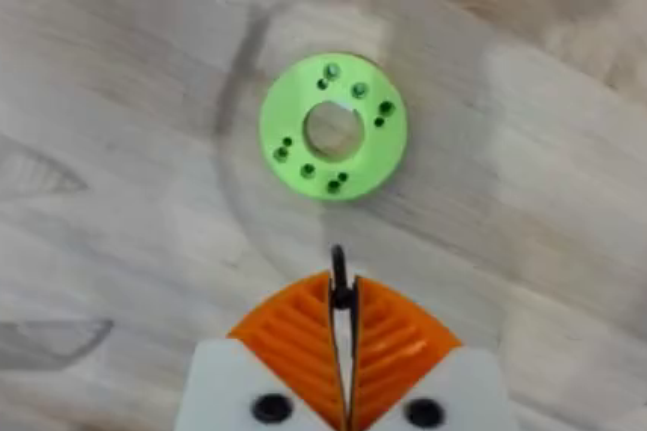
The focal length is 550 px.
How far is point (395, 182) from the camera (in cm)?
36.5
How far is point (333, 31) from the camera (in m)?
0.327
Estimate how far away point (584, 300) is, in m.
0.399
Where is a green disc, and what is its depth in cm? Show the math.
Pixel: (336, 77)
Edge pixels: (260, 127), (407, 127)
Apparent size = 407 - 260 = 147 px
Real size ≈ 8.7 cm
Depth = focal length × real size / apparent size = 550 × 8.7 / 147 = 32.6 cm
